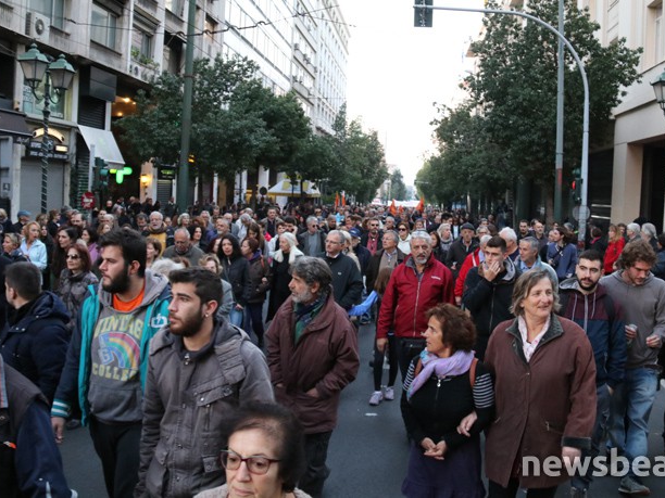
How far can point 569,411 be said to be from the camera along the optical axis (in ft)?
13.4

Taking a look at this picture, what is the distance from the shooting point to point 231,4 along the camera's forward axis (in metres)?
42.0

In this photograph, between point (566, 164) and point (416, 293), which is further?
point (566, 164)

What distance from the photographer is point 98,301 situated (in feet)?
14.0

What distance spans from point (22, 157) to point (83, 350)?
71.6 ft

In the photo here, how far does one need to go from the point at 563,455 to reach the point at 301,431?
2172 millimetres

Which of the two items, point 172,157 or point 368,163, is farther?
point 368,163

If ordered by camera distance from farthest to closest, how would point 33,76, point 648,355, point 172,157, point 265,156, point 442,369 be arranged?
1. point 265,156
2. point 172,157
3. point 33,76
4. point 648,355
5. point 442,369

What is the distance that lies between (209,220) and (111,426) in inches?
523

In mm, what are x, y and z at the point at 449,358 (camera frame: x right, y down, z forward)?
(673, 632, 4186)

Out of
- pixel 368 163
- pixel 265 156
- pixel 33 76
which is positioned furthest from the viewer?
pixel 368 163

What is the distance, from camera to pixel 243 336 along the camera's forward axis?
3.56 m

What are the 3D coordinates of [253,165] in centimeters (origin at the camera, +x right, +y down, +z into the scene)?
(-319, -339, 2964)

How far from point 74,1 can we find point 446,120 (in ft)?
56.8

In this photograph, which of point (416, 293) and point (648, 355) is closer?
point (648, 355)

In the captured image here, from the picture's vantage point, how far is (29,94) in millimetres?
23670

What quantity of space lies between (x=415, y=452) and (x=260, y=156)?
33.7 meters

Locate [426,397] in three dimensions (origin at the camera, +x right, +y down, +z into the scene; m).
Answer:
(0.54, 0.85, 4.16)

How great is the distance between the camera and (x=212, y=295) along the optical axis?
11.5 ft

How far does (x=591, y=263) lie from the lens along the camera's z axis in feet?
16.7

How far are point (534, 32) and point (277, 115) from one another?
16.0 meters

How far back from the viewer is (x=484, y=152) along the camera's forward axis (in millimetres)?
31988

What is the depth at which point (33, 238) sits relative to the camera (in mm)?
10659
